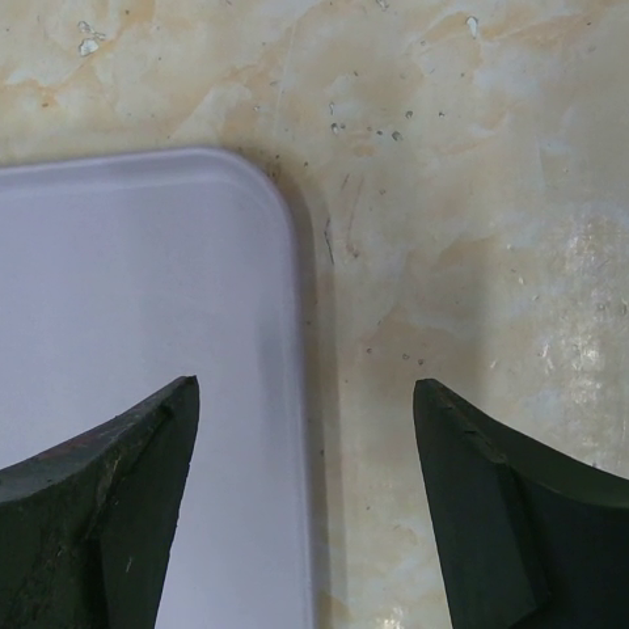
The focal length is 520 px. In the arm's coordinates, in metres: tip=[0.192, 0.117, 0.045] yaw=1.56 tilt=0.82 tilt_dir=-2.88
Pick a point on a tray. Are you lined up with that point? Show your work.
Tray: at (67, 287)
Where the gripper would land, going straight down: (335, 366)
Error right in the image ≈ -0.109 m
Error up in the image ≈ 0.026 m
Image right, in the arm's axes = (cos(yaw), sin(yaw)) = (cos(1.56), sin(1.56)) = (0.011, 1.000)
Image up, in the arm's axes = (-sin(yaw), cos(yaw)) = (-1.000, 0.011)
Move = error right × image right + error up × image up = -0.109 × (0.011, 1.000) + 0.026 × (-1.000, 0.011) = (-0.027, -0.109) m
Target = tip + move = (0.192, 0.117) + (-0.027, -0.109) = (0.165, 0.008) m
Distance to move = √((-0.027)² + (-0.109)²) = 0.112 m
Lined up (within 0.02 m)? 0.112 ≥ 0.02, so no
